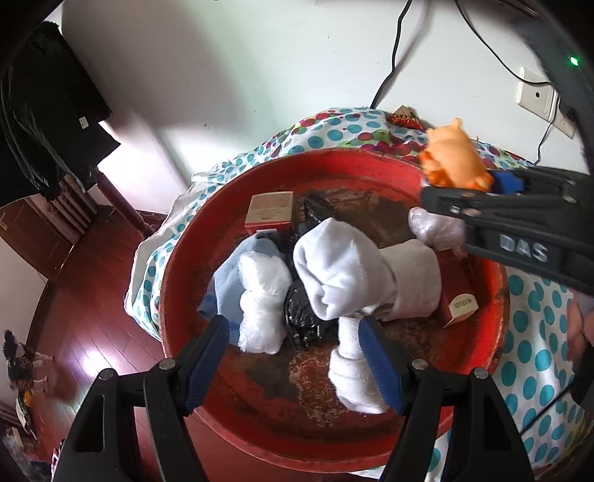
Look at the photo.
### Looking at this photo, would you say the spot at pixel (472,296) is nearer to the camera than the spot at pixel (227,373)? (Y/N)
Y.

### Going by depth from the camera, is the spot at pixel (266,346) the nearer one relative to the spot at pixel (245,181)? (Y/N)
Y.

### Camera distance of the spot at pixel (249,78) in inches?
15.1

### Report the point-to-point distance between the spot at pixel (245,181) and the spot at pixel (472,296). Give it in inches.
10.7

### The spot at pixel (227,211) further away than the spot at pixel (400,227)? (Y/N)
Y.

